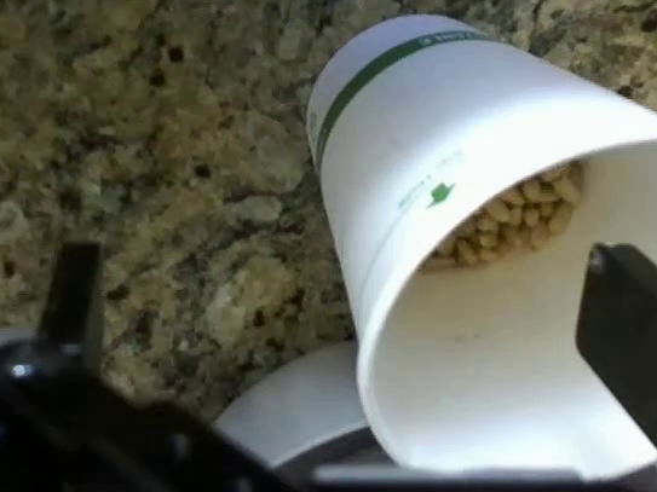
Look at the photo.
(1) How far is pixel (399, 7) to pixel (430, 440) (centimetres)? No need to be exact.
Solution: 12 cm
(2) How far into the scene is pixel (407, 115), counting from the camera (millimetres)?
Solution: 200 mm
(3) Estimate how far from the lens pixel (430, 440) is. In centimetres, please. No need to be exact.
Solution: 20 cm
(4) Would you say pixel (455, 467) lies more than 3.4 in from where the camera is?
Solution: Yes
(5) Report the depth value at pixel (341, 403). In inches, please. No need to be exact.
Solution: 10 in
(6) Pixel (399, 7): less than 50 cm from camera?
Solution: Yes
